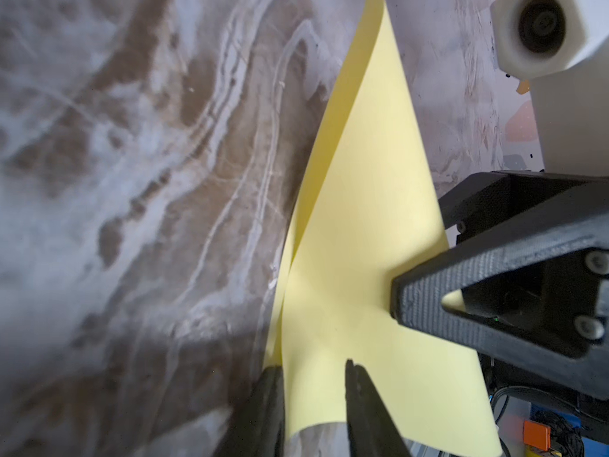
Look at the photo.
The sideways correction needed to align the end effector with the paper at pixel (359, 211) is 15 mm to the right.
The approach-axis offset between the TCP and the paper at pixel (359, 211) is 27 mm.
For the jaws to point directly at the paper at pixel (359, 211), the camera frame direction is up.
